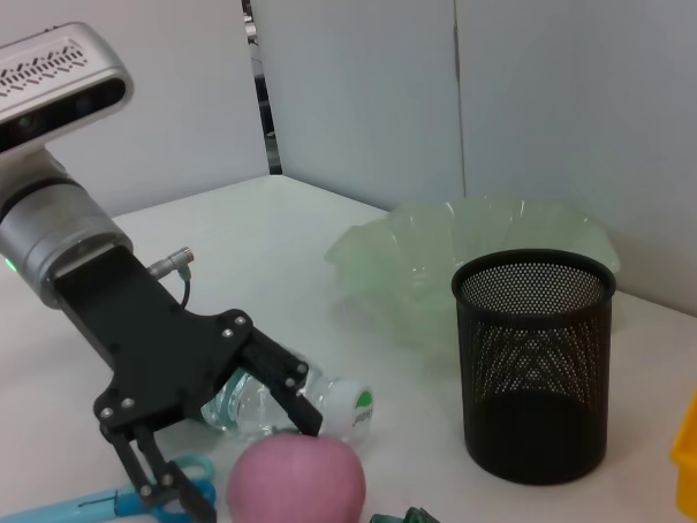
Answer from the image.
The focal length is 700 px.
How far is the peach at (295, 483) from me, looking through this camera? 0.329 m
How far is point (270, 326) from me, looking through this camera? 0.583 m
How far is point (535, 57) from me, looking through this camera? 0.567 m
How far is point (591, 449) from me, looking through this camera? 0.374 m
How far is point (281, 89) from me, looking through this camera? 0.943 m
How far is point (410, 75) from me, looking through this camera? 0.706 m
